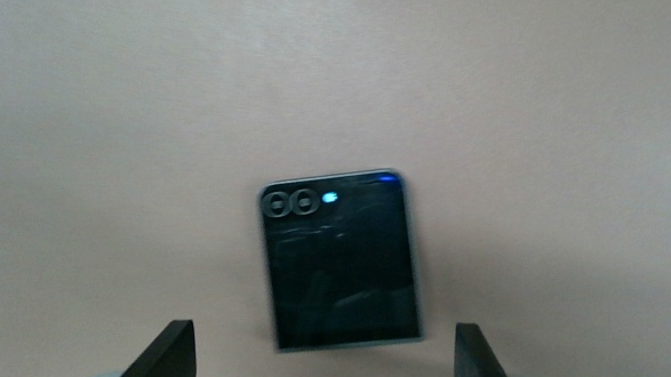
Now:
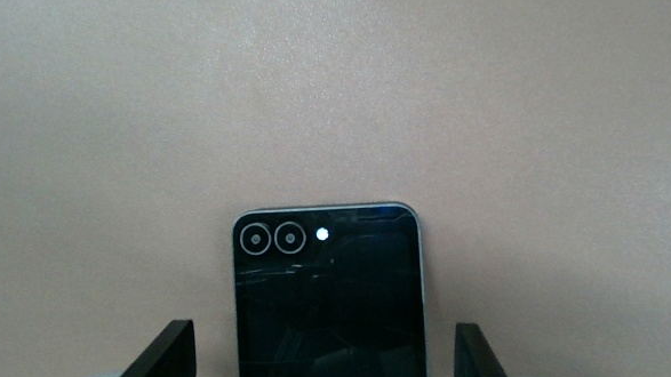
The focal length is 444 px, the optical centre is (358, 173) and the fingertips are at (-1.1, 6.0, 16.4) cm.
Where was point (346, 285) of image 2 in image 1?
[351, 238]
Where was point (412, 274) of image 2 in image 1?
[402, 226]
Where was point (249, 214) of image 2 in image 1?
[269, 185]
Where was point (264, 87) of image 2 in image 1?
[274, 82]
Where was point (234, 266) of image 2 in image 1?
[262, 227]
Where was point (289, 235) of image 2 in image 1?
[303, 200]
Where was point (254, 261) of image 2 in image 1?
[277, 222]
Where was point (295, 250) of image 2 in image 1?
[308, 211]
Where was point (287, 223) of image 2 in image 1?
[301, 190]
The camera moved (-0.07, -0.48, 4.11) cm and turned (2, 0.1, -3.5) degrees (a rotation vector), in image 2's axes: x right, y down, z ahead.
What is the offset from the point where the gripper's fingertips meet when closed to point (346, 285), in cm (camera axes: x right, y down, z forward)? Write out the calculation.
In image 1: (351, 238)
Lens distortion: small
Corrected for the turn = (351, 238) rotated by (-2, -0.1, 3.5) degrees = (346, 253)
Shift in y = 253 − 285 = -32 px
Pixels from centre = 253 − 173 = 80 px
Depth = (focal length × move down − pixels from centre × move ahead) / shift = (444 × (-0.48) − 80 × 4.11) / (-32) = (-213.12 − 328.8) / (-32) = -541.92 / (-32) = 16.9 cm
Right of the camera = (x − centre x) × depth / focal length = (346 − 358) × 16.9 / 444 = -0.5 cm
Down from the camera = (y − centre y) × depth / focal length = (285 − 173) × 16.9 / 444 = 4.3 cm
From the fingertips = (right, down, depth) − fingertips = (-0.5, 4.3, 16.9) − (-1.1, 6.0, 16.4) = (0.6, -1.7, 0.5) cm
Would the fingertips close on that exact spot? maybe
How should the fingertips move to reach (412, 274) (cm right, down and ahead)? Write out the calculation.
In image 1: (402, 226)
Lens distortion: small
Corrected for the turn = (402, 226) rotated by (-2, -0.1, 3.5) degrees = (398, 244)
Shift in y = 244 − 274 = -30 px
Pixels from centre = 244 − 173 = 71 px
Depth = (focal length × move down − pixels from centre × move ahead) / shift = (444 × (-0.48) − 71 × 4.11) / (-30) = (-213.12 − 291.81) / (-30) = -504.93 / (-30) = 16.8 cm
Right of the camera = (x − centre x) × depth / focal length = (412 − 358) × 16.8 / 444 = 2.0 cm
Down from the camera = (y − centre y) × depth / focal length = (274 − 173) × 16.8 / 444 = 3.8 cm
From the fingertips = (right, down, depth) − fingertips = (2.0, 3.8, 16.8) − (-1.1, 6.0, 16.4) = (3.1, -2.2, 0.4) cm
Would the fingertips close on that exact spot? no
